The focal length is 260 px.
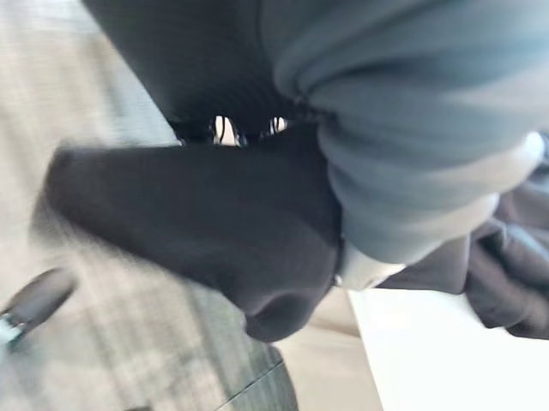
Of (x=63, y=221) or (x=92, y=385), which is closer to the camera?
(x=63, y=221)

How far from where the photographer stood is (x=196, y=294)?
2.556 feet

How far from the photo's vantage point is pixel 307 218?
0.102 metres

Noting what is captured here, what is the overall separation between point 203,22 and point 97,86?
0.747 m

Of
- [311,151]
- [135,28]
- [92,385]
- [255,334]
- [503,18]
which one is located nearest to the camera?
[503,18]

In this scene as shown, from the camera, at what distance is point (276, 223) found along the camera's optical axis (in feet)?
0.337

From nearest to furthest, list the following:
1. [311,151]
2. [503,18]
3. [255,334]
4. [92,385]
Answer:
[503,18]
[311,151]
[255,334]
[92,385]

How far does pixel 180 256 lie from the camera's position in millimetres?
109

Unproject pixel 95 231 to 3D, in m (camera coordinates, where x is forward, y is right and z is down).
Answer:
(0.111, -0.079, 0.008)

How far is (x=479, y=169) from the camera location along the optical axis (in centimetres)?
6.7

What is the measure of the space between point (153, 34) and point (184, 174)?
46 millimetres

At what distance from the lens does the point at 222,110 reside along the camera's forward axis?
100mm

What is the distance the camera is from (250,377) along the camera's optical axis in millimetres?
875

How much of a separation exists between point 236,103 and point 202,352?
0.856 metres

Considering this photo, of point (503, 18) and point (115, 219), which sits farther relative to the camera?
point (115, 219)

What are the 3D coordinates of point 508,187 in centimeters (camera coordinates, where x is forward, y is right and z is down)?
(7.2, 6.3, -0.7)

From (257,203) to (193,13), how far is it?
6.2cm

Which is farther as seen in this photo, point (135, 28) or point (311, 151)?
point (311, 151)

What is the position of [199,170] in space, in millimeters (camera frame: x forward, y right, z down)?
(103, -33, -17)

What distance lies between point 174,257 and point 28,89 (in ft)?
2.353

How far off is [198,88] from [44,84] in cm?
72.5

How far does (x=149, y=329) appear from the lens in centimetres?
69.4

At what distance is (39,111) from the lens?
0.559 meters
